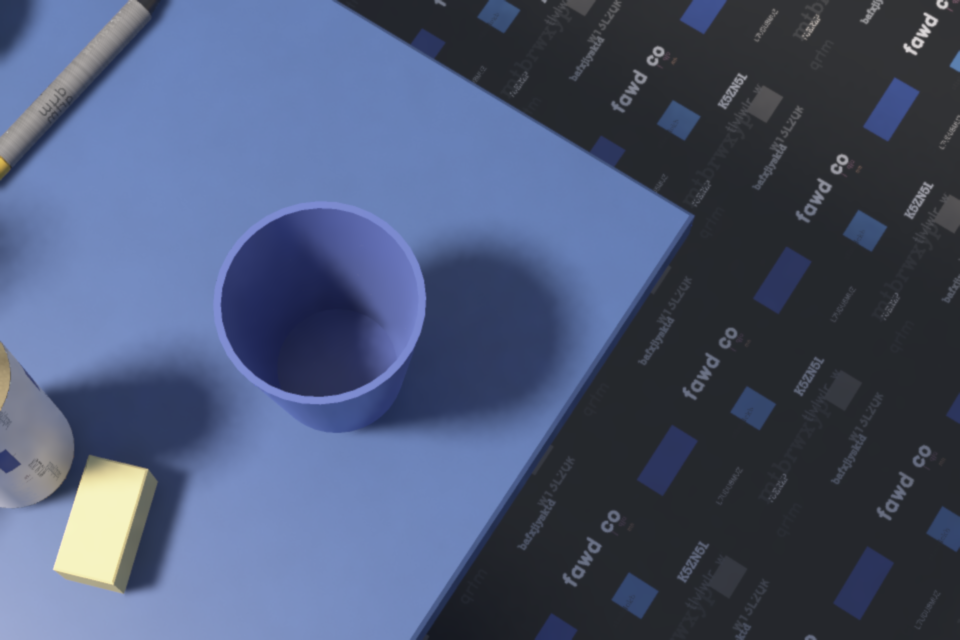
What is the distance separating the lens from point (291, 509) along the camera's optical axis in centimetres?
89.0

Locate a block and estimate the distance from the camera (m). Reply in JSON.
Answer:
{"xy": [106, 524], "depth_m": 0.860}

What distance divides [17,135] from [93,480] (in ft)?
0.58

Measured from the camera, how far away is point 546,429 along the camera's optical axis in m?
0.90

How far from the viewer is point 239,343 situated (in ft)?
2.73

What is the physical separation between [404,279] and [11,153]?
0.22 metres

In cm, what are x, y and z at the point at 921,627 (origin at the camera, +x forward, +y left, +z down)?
(163.8, -36.7, 25.6)

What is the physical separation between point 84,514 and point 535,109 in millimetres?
978

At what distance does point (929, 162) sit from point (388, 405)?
990mm

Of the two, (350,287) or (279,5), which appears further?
(279,5)

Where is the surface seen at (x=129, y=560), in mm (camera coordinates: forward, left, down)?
(873, 156, 107)

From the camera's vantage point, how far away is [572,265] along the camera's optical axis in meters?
0.92

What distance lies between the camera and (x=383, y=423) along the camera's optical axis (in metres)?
0.90

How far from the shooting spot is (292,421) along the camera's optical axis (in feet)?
2.96

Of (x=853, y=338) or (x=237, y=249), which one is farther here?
(x=853, y=338)

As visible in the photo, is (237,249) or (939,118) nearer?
(237,249)

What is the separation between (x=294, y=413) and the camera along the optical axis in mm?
853

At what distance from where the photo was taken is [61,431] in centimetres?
86.8
